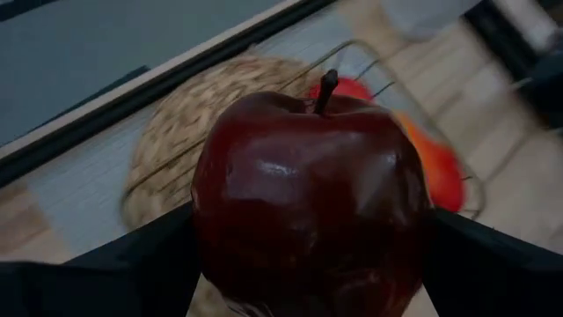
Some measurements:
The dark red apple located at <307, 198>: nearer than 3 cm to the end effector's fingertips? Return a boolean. false
